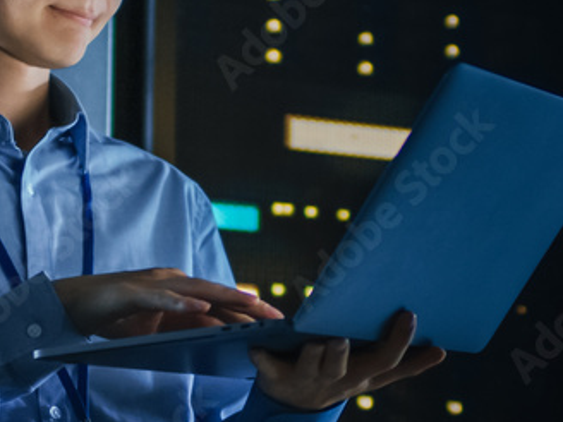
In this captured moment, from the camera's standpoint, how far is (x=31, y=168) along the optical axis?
4.49ft

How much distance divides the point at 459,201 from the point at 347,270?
123 millimetres

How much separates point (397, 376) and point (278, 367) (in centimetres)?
12

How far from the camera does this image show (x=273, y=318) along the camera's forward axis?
1.10 metres

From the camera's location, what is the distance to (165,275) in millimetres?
1137

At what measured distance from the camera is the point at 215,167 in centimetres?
179

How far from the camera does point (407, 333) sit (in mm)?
1128

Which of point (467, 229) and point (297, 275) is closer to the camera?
point (467, 229)

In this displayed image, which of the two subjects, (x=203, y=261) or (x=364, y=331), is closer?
(x=364, y=331)

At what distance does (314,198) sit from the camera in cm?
189

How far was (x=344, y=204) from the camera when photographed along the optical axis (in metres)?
1.91

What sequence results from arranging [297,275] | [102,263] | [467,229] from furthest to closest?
[297,275], [102,263], [467,229]

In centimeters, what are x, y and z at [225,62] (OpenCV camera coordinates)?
(-8, -20, 180)

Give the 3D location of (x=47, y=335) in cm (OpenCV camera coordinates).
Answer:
(-20, 11, 113)

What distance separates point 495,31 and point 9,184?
1.00 metres

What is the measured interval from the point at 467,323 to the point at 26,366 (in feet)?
1.28

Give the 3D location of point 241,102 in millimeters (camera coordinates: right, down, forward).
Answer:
(-55, -148, 1815)

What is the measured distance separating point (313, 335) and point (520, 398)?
1061mm

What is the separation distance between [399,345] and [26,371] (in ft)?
1.04

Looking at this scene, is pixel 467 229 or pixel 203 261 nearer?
pixel 467 229

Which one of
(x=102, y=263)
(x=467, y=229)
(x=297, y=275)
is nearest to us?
(x=467, y=229)

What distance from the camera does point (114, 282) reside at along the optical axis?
114 cm

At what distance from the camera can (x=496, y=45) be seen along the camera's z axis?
2118 mm
